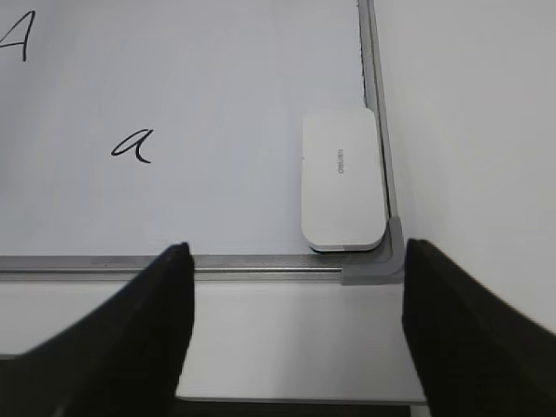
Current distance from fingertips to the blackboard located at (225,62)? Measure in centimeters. 39.4
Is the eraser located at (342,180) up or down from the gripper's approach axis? down
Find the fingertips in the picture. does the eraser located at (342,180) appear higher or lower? higher
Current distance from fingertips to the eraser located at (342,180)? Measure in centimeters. 22.7
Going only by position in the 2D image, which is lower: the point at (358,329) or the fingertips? the point at (358,329)
